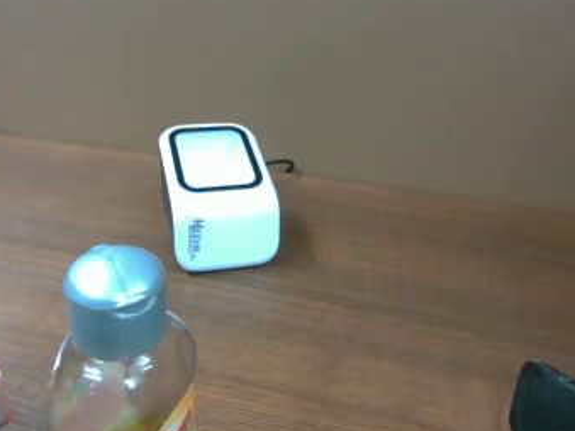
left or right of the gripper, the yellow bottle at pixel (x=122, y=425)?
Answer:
Left
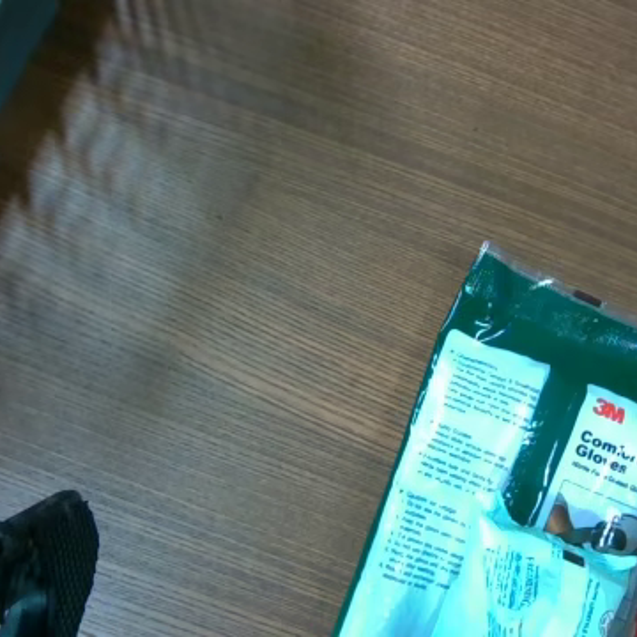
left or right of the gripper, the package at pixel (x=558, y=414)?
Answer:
Right
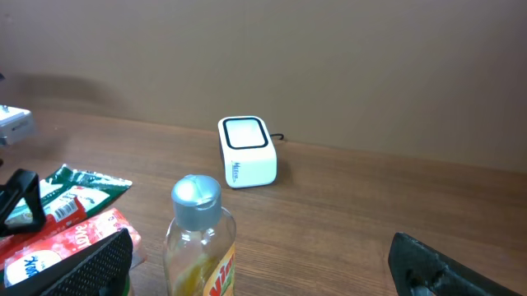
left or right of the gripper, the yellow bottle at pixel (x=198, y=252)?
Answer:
Left
